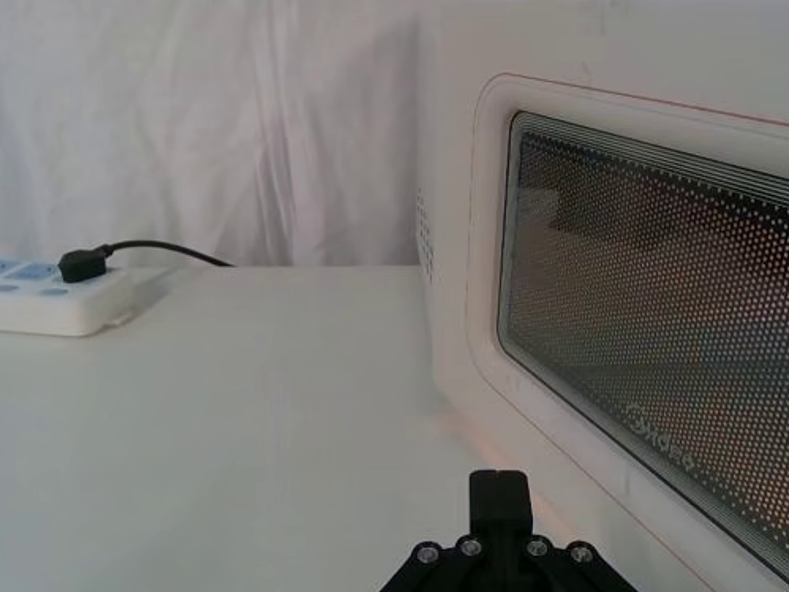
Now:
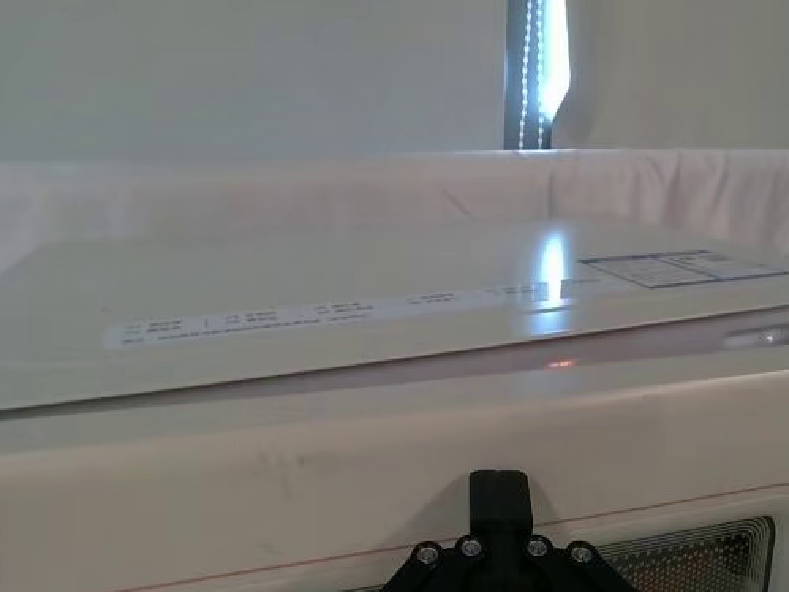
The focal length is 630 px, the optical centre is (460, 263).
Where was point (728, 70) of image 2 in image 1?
out of view
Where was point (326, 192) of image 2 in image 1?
out of view
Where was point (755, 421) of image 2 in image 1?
out of view
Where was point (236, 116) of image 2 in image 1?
out of view
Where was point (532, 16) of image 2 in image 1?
out of view
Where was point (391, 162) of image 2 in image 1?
out of view
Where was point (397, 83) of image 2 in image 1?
out of view
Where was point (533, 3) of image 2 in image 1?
out of view
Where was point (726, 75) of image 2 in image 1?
out of view
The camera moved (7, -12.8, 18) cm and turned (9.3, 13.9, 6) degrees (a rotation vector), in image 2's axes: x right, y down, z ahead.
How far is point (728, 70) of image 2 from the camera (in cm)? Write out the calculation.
Match in image 1: out of view, so can't triangulate
Depth by eye: about 85.5 cm
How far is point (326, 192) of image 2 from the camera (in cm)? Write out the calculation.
Match in image 1: out of view, so can't triangulate
Depth by eye: about 49.1 cm
